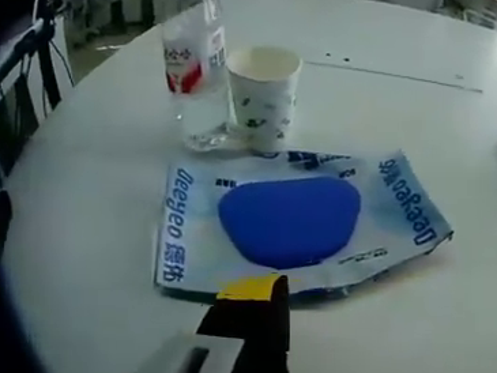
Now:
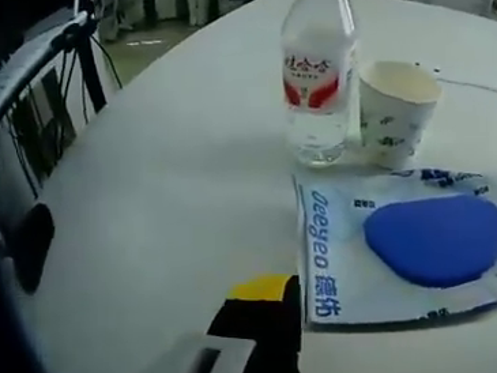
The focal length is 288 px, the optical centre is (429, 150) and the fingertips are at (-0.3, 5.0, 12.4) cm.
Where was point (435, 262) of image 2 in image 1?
[276, 242]
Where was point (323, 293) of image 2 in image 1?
[172, 260]
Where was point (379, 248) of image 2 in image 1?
[227, 224]
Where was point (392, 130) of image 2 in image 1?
[252, 111]
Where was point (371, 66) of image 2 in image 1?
[245, 52]
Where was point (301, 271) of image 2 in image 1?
[155, 238]
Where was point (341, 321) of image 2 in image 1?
[181, 287]
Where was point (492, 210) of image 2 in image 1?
[351, 193]
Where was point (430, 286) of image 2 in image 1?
[266, 266]
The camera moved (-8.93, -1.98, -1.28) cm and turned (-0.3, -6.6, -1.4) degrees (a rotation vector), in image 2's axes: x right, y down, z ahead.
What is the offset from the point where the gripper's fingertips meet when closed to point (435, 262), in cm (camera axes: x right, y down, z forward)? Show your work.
Same point in image 1: (276, 242)
Lens distortion: too large to triangulate
Depth ≈ 18.8 cm
Right of the camera ≈ 0.4 cm
Down from the camera ≈ 7.7 cm
Offset = (right, down, depth) − fingertips = (0.4, 7.7, 18.8) − (-0.3, 5.0, 12.4) = (0.7, 2.7, 6.4) cm
Between the fingers? no
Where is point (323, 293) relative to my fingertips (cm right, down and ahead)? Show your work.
Same point in image 1: (172, 260)
Lens distortion: too large to triangulate
Depth ≈ 15.0 cm
Right of the camera ≈ -6.5 cm
Down from the camera ≈ 8.7 cm
Offset = (right, down, depth) − fingertips = (-6.5, 8.7, 15.0) − (-0.3, 5.0, 12.4) = (-6.2, 3.7, 2.6) cm
Between the fingers? no
